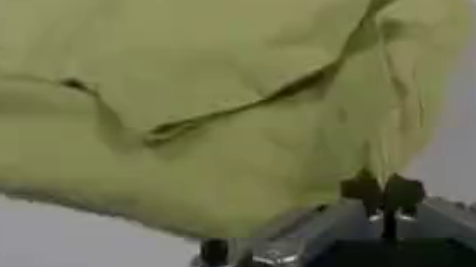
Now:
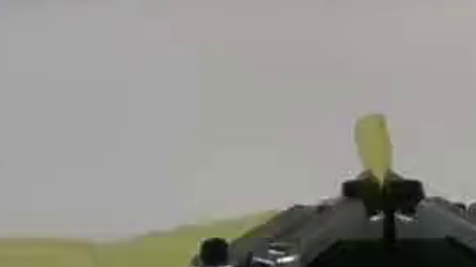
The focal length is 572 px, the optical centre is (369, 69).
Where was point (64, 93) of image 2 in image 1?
out of view
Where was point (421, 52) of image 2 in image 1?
out of view
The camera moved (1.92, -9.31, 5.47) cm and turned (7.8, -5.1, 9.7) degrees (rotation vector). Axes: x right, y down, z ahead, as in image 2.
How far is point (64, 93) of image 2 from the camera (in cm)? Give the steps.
Same point in image 1: out of view, so can't triangulate
Depth ≈ 47.8 cm
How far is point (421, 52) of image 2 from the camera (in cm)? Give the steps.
Same point in image 1: out of view, so can't triangulate
Depth ≈ 50.1 cm
